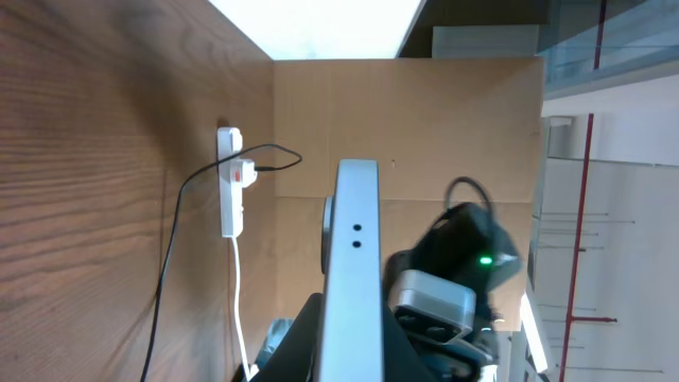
which nearer the surface at (595, 289) vs the surface at (42, 121): the surface at (42, 121)
the surface at (417, 116) depth estimate: 40.0 in
lens-to-surface at (132, 160) distance: 15.1 in
distance the surface at (42, 121) to the surface at (319, 84): 32.3 in
